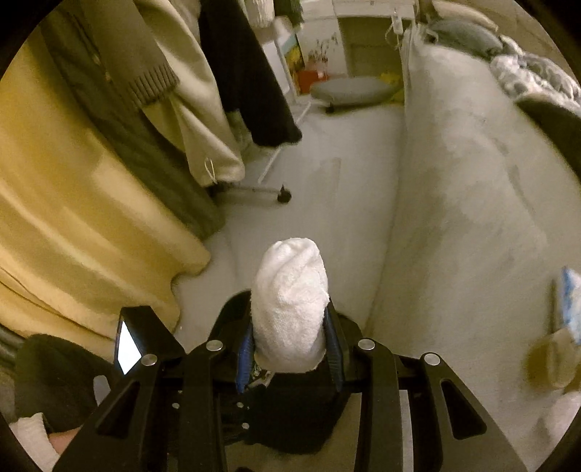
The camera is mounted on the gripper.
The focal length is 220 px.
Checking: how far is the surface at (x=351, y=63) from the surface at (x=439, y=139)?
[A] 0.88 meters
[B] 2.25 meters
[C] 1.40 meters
C
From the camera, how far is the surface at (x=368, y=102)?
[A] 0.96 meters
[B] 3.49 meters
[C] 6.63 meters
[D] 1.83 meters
A
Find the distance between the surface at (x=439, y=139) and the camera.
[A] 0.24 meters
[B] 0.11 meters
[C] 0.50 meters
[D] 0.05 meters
A
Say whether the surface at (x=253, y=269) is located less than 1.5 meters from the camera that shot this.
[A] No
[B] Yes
B
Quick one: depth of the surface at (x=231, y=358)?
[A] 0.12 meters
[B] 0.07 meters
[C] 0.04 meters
B
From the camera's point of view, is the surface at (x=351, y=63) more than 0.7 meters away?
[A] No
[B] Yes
B
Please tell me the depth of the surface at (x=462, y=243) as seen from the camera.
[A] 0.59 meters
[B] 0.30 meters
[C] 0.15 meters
C
